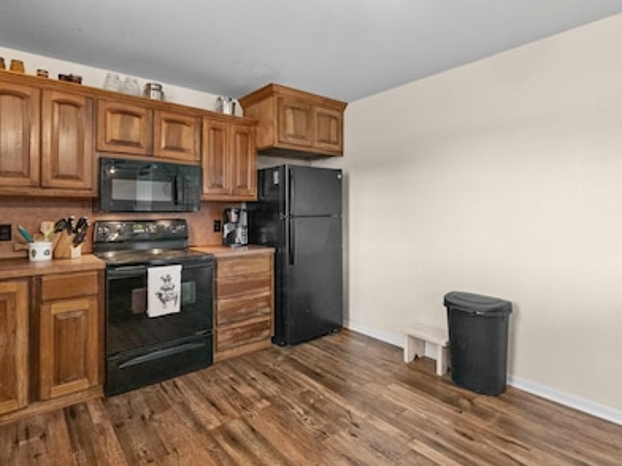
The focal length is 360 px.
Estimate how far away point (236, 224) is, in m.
3.600
